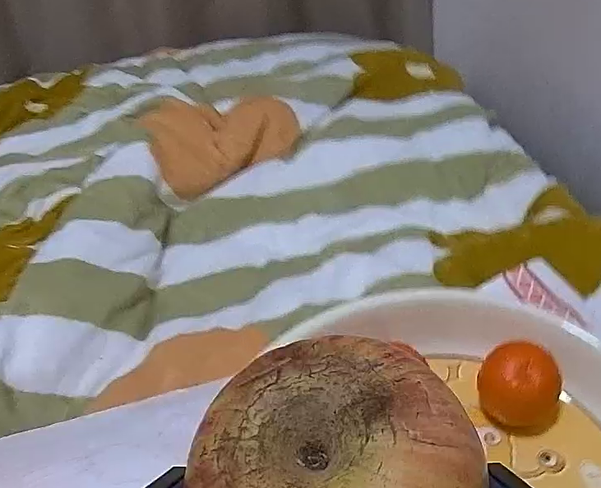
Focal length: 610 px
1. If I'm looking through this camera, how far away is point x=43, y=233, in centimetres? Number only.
67.6
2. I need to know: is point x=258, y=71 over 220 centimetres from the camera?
No
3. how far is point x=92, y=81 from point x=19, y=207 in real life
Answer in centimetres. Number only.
36.3
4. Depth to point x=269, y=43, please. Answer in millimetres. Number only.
1157
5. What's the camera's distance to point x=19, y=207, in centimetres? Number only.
73.7
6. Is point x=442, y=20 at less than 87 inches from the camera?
Yes
